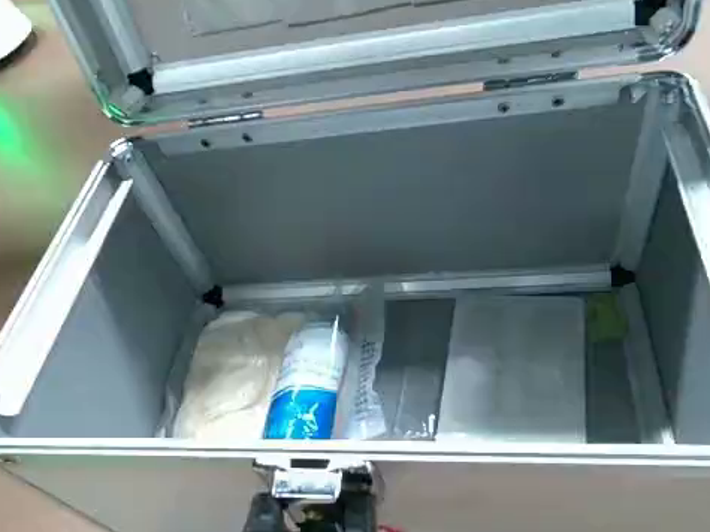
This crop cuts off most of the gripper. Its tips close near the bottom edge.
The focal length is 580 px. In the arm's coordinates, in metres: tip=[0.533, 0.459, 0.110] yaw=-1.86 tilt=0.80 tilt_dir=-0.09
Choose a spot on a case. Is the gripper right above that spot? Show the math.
Case: at (543, 180)
Where the gripper would land: (318, 523)
Error right in the image ≈ 0.093 m
Error up in the image ≈ 0.158 m
Image right, in the arm's axes = (cos(yaw), sin(yaw)) = (cos(-1.86), sin(-1.86)) = (-0.285, -0.958)
Image up, in the arm's axes = (-sin(yaw), cos(yaw)) = (0.958, -0.285)
Move = error right × image right + error up × image up = 0.093 × (-0.285, -0.958) + 0.158 × (0.958, -0.285) = (0.125, -0.134) m
New position = tip + move = (0.533, 0.459) + (0.125, -0.134) = (0.658, 0.325) m
Distance to move = √(0.125² + (-0.134)²) = 0.183 m
Lined up (within 0.02 m)? 0.183 ≥ 0.02, so no
